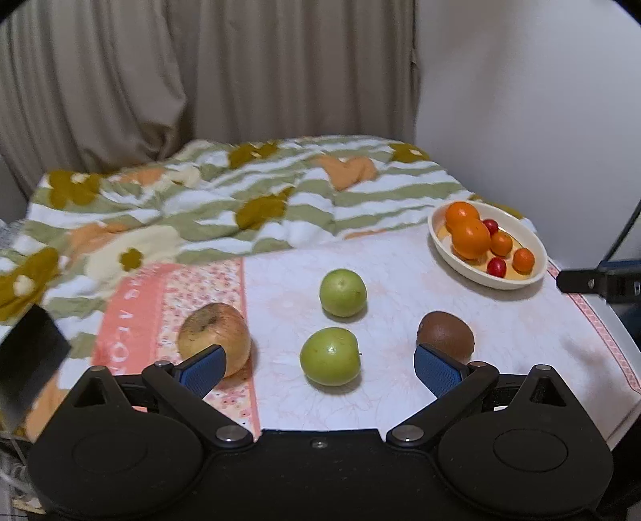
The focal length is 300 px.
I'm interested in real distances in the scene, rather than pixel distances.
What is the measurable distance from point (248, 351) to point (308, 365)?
0.193 ft

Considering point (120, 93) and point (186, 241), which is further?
point (120, 93)

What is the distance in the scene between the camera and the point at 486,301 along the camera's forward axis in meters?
0.340

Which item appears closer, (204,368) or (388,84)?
(204,368)

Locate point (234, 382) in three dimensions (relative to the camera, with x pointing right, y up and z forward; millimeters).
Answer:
(-83, -100, 271)

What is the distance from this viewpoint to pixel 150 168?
0.970 metres

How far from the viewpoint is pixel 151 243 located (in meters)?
0.683

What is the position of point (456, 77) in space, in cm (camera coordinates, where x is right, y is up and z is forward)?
(55.4, 82.1, 91.6)

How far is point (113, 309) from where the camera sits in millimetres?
318

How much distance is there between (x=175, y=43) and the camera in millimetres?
856

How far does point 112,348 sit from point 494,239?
1.741 feet

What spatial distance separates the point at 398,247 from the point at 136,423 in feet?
1.306

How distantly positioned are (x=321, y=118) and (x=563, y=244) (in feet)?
3.966

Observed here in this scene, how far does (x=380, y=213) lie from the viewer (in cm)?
81.6

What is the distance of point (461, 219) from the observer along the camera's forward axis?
0.404m

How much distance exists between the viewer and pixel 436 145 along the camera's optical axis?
48.09 inches

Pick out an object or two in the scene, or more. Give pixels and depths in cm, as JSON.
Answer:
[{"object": "tabletop", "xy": [401, 281], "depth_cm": 36.7}]

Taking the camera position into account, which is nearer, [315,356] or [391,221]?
[315,356]
